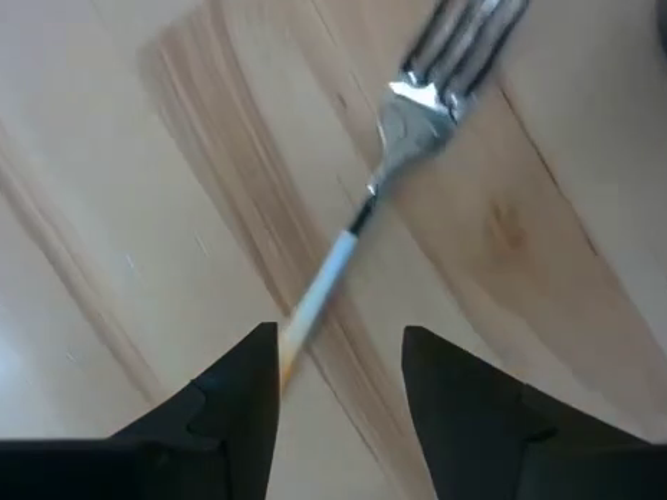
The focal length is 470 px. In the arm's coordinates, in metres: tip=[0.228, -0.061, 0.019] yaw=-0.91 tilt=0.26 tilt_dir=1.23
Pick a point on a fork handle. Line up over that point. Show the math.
Fork handle: pixel (325, 280)
Going straight down, the gripper lands at: (348, 314)
Gap right in the image ≈ -0.007 m
Gap up in the image ≈ 0.011 m
Image right, in the arm's axes = (cos(yaw), sin(yaw)) = (cos(-0.91), sin(-0.91)) = (0.614, -0.790)
Image up, in the arm's axes = (-sin(yaw), cos(yaw)) = (0.790, 0.614)
Move = gap right × image right + gap up × image up = -0.007 × (0.614, -0.790) + 0.011 × (0.790, 0.614) = (0.004, 0.012) m
Target = tip + move = (0.228, -0.061) + (0.004, 0.012) = (0.232, -0.049) m
Distance to move = √(0.004² + 0.012²) = 0.013 m
Lined up to begin with (within 0.02 m)? 0.013 < 0.02, so yes
